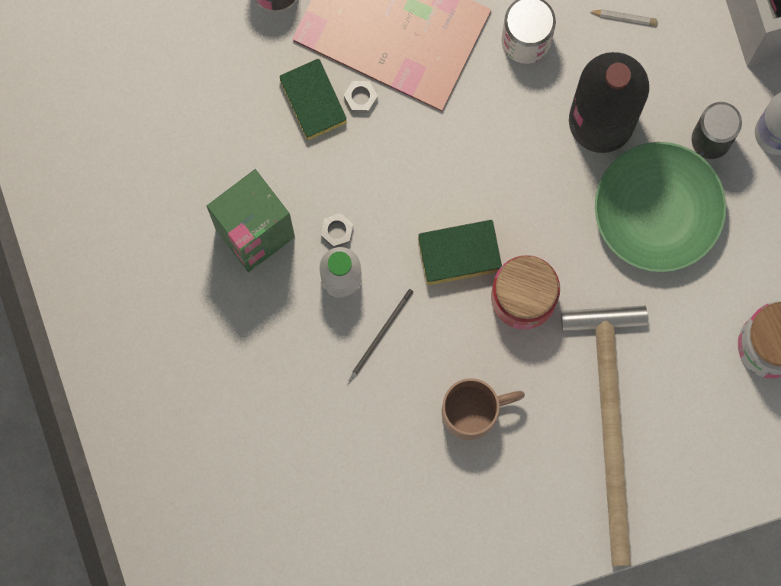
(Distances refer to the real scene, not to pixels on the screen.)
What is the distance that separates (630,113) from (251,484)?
0.696m

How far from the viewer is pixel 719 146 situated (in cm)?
410.2

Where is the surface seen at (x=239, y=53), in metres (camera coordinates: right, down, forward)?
(-0.200, -0.316, 4.225)

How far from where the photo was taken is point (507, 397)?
4094 mm

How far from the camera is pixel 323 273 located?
13.378ft

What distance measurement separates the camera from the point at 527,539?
4.146 metres

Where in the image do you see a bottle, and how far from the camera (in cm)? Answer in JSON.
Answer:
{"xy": [340, 272], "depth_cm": 404.1}

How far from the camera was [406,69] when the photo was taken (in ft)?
13.814

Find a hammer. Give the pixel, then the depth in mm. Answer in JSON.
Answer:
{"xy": [610, 411], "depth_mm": 4141}

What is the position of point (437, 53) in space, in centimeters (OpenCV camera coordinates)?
(6.2, -31.4, 421.3)

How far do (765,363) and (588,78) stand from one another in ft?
1.418

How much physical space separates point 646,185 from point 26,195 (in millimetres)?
813

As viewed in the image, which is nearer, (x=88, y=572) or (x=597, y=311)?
(x=88, y=572)

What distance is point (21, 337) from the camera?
12.769ft

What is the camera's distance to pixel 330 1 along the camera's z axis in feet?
13.851

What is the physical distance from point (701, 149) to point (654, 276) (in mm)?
177

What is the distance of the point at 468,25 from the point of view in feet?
13.837

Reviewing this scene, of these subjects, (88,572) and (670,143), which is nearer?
(88,572)
